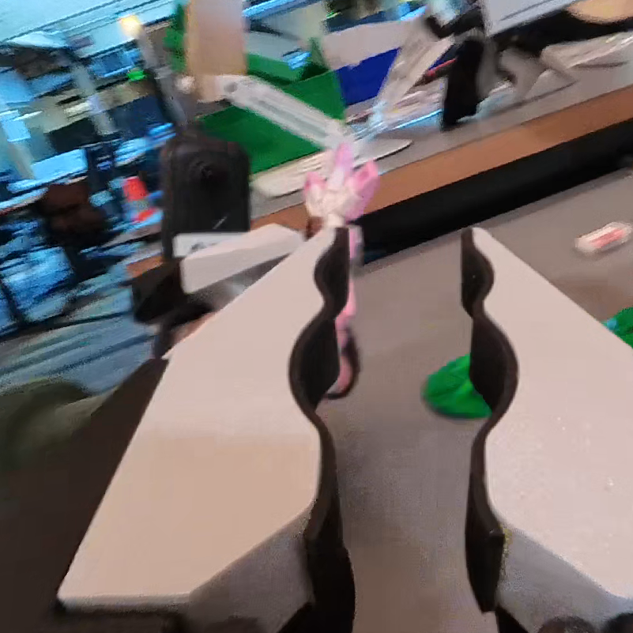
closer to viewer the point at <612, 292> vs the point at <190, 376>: the point at <190, 376>
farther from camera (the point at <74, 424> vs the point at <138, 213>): the point at <138, 213>
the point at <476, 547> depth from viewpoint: 2.9 inches
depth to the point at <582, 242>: 17.5 inches
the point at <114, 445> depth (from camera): 3.4 inches
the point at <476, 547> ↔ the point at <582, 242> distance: 16.5 inches
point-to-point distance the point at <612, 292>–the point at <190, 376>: 13.9 inches
